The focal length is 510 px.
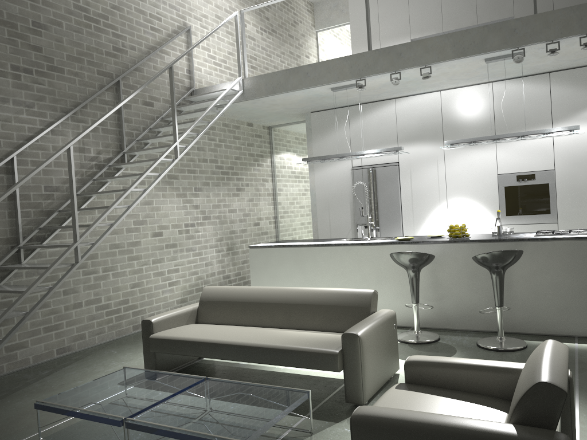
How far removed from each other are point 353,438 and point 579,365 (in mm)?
2882

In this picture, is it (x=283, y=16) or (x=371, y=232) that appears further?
(x=283, y=16)

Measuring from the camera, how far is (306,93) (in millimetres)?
6952

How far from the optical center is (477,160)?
279 inches

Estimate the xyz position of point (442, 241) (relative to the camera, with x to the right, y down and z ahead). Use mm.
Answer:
(1618, 233, 5509)

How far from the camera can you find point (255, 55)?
9170 millimetres

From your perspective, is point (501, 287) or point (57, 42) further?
point (57, 42)

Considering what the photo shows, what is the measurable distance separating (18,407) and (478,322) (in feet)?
14.3

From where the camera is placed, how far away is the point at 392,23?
9.73m

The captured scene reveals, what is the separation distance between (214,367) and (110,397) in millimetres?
1468

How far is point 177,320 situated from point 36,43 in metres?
3.32

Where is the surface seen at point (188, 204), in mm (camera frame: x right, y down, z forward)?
(-1529, -221, 7391)

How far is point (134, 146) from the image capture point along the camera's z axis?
6.53 meters

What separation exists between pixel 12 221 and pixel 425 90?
218 inches

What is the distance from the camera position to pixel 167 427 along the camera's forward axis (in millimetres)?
2800

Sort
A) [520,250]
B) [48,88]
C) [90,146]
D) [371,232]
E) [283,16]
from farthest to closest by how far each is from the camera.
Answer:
[283,16]
[371,232]
[90,146]
[48,88]
[520,250]

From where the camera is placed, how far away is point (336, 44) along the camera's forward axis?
443 inches

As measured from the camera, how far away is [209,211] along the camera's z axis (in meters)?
7.81

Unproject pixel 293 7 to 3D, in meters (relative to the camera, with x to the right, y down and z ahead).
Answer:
(-0.01, -4.41, 10.53)

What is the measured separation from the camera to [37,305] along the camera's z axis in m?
4.29

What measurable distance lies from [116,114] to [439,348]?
4628 mm

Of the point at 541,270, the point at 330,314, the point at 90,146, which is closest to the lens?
the point at 330,314

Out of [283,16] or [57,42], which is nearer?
[57,42]
